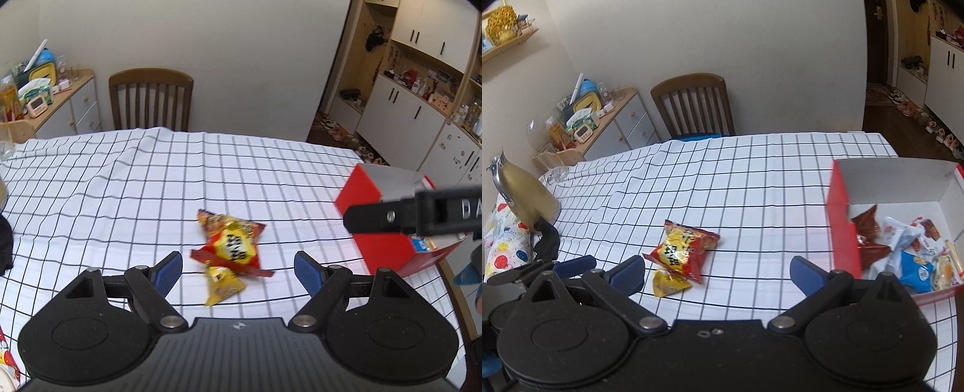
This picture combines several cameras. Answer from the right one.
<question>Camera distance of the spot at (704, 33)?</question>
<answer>~84.0 centimetres</answer>
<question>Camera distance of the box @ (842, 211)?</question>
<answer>~26.3 centimetres</answer>
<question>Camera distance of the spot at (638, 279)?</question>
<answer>~11.6 centimetres</answer>
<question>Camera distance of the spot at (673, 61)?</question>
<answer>~96.7 centimetres</answer>
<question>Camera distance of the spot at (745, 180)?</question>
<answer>~46.2 centimetres</answer>
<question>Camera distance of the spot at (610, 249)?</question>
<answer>~42.9 centimetres</answer>
